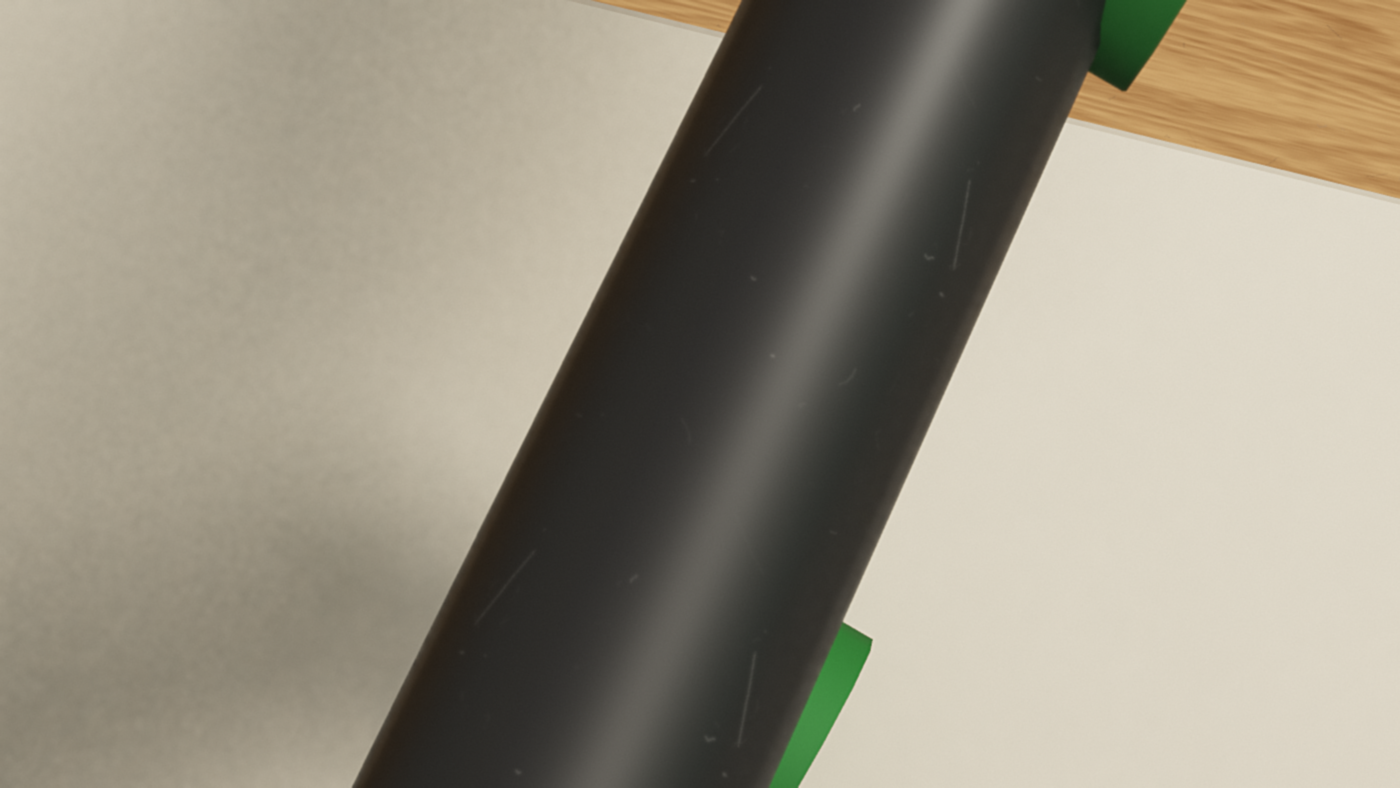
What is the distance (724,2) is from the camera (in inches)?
61.71

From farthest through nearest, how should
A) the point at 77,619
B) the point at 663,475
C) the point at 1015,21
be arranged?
1. the point at 77,619
2. the point at 1015,21
3. the point at 663,475

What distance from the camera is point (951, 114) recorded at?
37.8cm

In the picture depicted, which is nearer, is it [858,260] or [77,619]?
[858,260]

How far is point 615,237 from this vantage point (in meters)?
0.80

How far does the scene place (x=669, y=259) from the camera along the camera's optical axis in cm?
37.2

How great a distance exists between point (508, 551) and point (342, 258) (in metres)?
0.44

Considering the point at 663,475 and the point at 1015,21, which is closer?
the point at 663,475

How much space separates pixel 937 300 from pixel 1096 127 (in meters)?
0.44

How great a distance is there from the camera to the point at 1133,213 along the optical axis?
0.80 metres

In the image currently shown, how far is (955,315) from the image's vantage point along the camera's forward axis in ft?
1.25

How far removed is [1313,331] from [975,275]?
43.5 centimetres

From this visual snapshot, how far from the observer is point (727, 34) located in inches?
15.67

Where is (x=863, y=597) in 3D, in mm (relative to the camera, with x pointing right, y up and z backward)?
(42, -52, -789)

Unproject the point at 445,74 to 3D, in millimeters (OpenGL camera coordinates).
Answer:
(-66, 83, -800)

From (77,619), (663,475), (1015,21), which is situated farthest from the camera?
(77,619)

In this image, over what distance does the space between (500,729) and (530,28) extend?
0.47 metres

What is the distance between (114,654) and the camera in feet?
2.57

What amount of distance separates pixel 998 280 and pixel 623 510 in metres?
0.45

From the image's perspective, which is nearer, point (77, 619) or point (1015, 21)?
point (1015, 21)

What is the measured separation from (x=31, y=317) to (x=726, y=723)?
473 millimetres

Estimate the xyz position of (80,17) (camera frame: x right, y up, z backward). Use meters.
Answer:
(-0.160, 0.098, -0.799)

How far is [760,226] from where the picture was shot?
370mm
